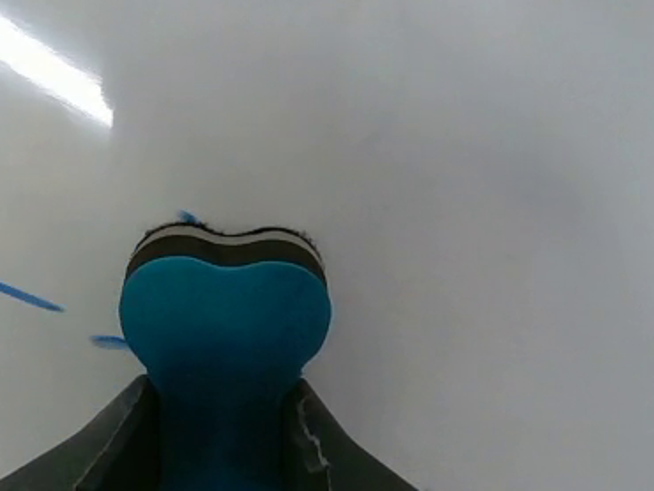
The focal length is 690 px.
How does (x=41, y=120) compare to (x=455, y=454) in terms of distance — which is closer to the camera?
(x=41, y=120)

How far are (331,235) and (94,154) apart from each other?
0.048 meters

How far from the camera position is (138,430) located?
0.111m

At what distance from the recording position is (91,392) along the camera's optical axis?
0.149 meters

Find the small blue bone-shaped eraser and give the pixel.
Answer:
(225, 347)

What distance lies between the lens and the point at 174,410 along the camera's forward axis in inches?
5.03

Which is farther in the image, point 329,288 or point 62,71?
point 329,288

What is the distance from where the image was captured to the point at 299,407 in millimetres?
122

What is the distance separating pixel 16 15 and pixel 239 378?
75 millimetres

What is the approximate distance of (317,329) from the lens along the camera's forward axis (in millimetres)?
127

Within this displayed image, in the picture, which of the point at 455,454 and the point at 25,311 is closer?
the point at 25,311

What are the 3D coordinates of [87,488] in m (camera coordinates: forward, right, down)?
(0.081, -0.030, 0.030)

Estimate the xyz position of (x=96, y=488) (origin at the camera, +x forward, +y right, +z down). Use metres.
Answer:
(0.082, -0.029, 0.030)

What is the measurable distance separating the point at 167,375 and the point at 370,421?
0.054 metres

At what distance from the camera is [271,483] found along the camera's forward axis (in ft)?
0.445

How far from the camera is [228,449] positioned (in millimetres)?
132

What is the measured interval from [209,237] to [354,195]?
0.095 ft

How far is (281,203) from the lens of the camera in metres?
0.135
